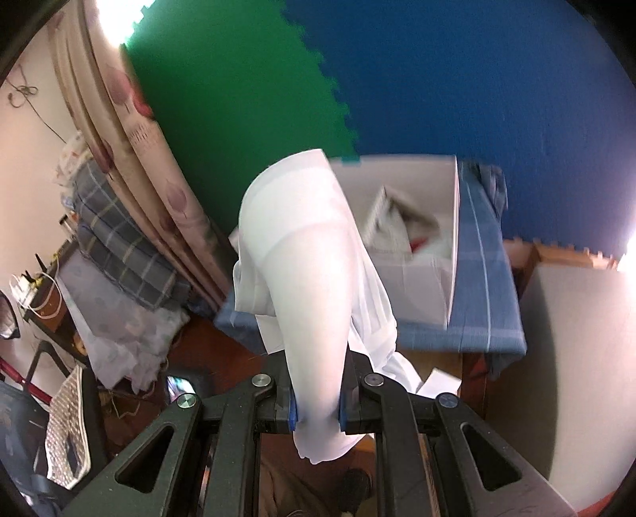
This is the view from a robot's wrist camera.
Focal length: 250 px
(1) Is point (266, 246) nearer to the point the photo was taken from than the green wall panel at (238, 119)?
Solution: yes
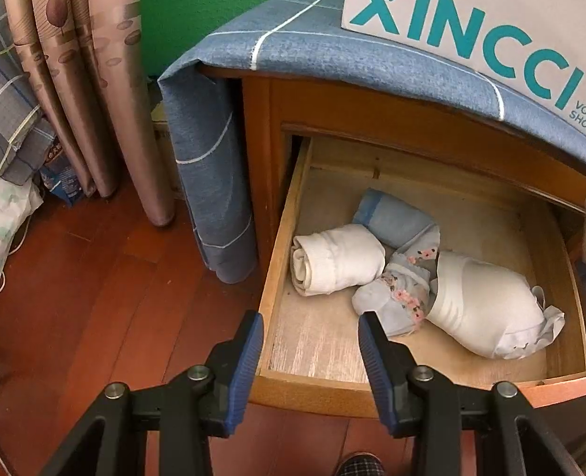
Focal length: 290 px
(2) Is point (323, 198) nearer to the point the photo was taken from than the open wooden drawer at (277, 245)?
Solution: no
